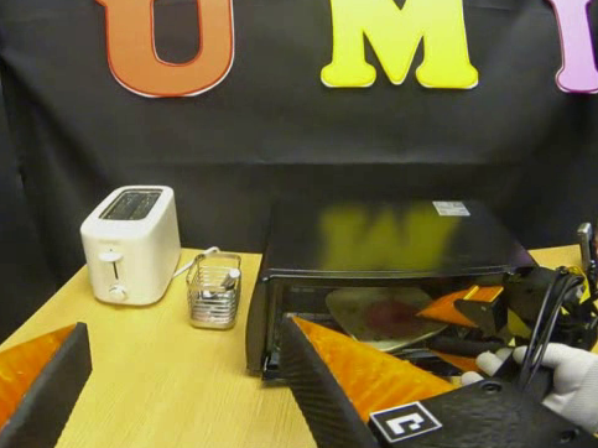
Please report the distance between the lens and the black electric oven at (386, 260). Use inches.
Approximately 16.2 in
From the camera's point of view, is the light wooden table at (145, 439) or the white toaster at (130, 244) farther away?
The white toaster
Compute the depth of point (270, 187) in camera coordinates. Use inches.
Approximately 30.7 in
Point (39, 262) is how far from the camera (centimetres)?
Approximately 82.5 cm
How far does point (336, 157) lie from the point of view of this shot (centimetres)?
Approximately 75.4 cm
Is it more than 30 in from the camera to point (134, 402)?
No
